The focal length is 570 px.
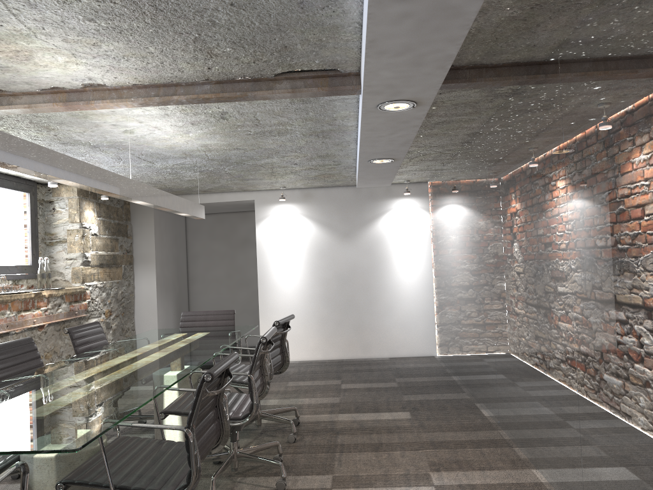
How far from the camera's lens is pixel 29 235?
218 inches

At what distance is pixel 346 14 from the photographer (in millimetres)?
2148

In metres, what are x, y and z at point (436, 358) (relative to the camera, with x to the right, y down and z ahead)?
(1.32, 1.36, 6.80)

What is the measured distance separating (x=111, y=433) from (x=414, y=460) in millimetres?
2308

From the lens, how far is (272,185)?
6761mm

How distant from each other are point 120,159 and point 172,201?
108 cm

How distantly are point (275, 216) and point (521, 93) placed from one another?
171 inches

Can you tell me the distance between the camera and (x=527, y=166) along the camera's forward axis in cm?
310

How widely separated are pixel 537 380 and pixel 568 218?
3.34 ft

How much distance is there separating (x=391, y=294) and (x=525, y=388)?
12.1 ft

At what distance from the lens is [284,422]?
12.8ft

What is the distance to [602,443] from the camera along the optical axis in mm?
2304

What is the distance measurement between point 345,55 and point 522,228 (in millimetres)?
1449

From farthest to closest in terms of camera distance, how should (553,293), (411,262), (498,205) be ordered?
(411,262) > (498,205) > (553,293)

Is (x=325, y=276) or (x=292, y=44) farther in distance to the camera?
(x=325, y=276)

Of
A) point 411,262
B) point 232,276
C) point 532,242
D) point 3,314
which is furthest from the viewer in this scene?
point 232,276

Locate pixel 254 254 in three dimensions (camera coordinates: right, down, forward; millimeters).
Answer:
(-1074, 148, 8470)

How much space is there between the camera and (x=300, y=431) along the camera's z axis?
409 centimetres

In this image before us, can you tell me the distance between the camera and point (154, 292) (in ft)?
23.4

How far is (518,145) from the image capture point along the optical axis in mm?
3253

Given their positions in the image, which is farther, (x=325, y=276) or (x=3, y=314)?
(x=325, y=276)

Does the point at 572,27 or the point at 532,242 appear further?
the point at 532,242

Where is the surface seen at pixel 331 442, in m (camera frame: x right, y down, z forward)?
(0.04, 1.33, 3.81)
